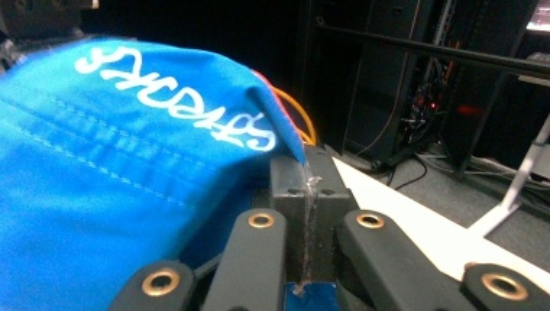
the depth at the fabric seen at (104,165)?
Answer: Close to 10.5 centimeters.
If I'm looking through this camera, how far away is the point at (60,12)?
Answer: It's 18.9 centimeters away.
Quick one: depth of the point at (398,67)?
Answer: I'd estimate 146.2 centimeters.
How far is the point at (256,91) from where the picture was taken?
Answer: I'd say 10.1 centimeters.
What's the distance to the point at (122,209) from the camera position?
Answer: 9.6 centimeters, roughly.
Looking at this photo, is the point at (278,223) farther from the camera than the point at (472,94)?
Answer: no
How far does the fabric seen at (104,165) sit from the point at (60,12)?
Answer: ~14.5 centimeters
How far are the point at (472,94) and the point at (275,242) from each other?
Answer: Roughly 191.8 centimeters in a straight line.
